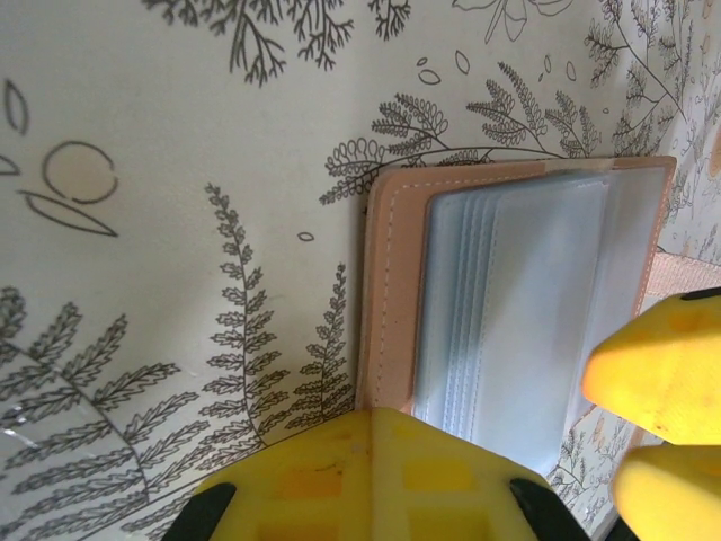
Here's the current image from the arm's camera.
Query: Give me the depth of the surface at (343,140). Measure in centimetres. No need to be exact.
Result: That's 7 centimetres.
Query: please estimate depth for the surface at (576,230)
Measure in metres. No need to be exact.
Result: Roughly 0.12 metres from the viewpoint.
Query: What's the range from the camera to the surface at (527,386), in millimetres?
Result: 119 millimetres or so.
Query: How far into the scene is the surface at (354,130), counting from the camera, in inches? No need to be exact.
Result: It's roughly 3 inches from the lens.
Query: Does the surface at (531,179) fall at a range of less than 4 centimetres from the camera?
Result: No.
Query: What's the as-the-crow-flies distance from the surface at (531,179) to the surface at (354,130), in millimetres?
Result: Somewhere around 52 millimetres.
